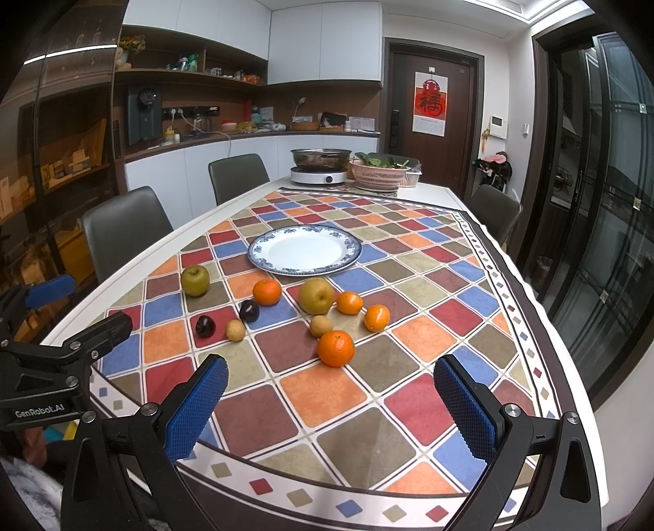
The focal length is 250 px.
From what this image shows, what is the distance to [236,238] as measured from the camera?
539 millimetres

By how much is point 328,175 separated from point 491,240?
2.111 feet

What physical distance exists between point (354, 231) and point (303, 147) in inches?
70.82

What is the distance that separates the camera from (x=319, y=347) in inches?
10.25

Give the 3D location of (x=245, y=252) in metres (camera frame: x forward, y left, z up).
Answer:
(0.483, 0.171, 0.058)

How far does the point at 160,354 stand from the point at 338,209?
2.001ft

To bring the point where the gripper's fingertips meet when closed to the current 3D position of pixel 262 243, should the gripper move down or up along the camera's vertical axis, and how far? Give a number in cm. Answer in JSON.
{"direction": "up", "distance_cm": 11.4}

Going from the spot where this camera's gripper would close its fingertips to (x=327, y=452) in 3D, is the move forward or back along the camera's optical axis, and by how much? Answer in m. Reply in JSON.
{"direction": "forward", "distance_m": 0.051}

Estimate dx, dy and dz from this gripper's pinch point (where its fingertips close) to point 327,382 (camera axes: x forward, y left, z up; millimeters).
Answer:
(116, 5, -68)

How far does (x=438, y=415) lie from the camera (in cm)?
20.9

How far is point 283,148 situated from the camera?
2.028m

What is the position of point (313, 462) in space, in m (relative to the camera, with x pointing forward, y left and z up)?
(0.172, 0.015, -0.153)

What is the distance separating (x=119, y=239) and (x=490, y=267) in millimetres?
1148

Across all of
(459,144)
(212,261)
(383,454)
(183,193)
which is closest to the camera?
(383,454)

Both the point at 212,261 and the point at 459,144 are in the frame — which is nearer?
the point at 212,261

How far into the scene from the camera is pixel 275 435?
0.191 metres

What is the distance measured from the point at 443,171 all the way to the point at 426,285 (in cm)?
234.3

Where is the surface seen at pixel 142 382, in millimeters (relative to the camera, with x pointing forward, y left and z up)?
(215, 220, -118)

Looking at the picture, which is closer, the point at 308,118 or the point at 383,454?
the point at 383,454

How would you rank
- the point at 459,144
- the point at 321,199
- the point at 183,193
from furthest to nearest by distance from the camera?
1. the point at 459,144
2. the point at 183,193
3. the point at 321,199

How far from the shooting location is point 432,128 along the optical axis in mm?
2003

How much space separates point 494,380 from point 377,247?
1.149 ft

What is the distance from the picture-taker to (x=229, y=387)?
232 millimetres

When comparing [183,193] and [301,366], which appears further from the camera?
[183,193]

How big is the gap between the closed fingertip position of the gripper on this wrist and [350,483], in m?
0.131

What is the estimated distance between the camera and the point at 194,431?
7.0cm

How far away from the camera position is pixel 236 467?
0.160 meters
